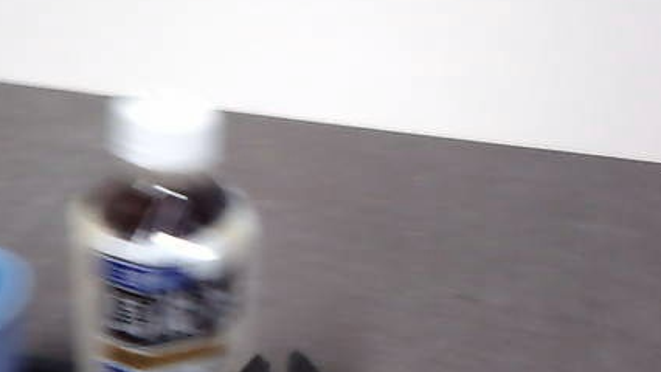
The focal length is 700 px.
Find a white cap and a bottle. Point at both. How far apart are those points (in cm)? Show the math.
White cap: at (171, 135), depth ≈ 22.4 cm
Bottle: at (163, 236), depth ≈ 22.5 cm
Gap in the image plane ≈ 3.3 cm
Depth gap = 22.5 - 22.4 = 0.1 cm
Distance = √(gap in the image plane² + depth gap²) = √(3.3² + 0.1²) = 3.3 cm
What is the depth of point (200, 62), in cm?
75.0
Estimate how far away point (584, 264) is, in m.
0.543
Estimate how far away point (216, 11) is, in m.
0.721
